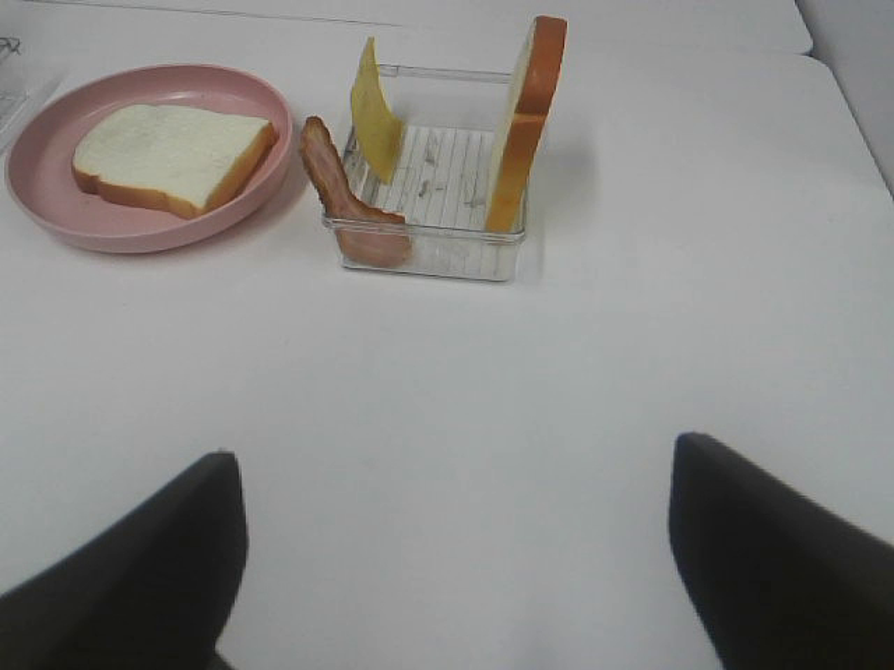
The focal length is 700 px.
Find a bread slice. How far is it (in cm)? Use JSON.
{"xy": [178, 159], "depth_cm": 51.2}
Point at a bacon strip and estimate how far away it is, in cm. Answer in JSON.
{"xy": [380, 250], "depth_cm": 46.3}
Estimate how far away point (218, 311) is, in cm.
45.8
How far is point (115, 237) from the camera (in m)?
0.462
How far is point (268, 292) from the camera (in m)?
0.470
